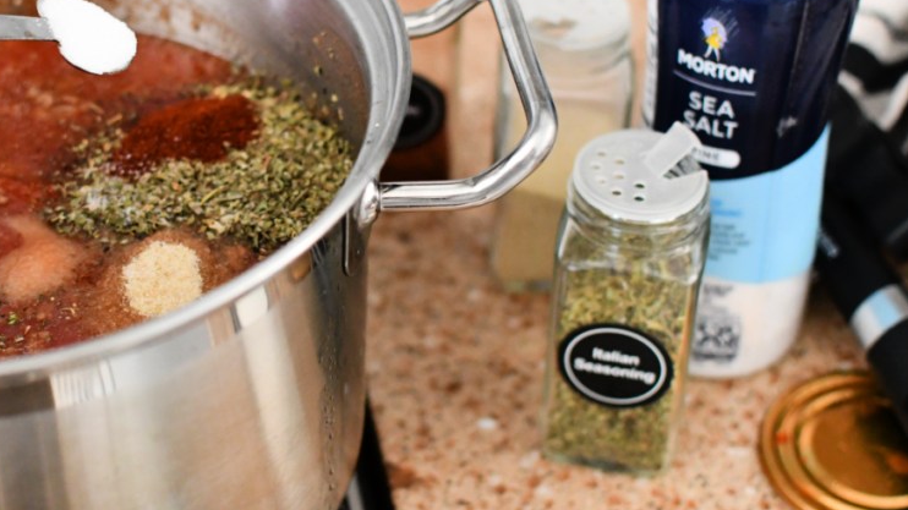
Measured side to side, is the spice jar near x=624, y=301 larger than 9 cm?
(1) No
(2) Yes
1

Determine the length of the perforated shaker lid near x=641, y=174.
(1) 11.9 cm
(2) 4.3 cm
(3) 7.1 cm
2

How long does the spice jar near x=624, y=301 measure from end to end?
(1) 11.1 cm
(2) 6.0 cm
1

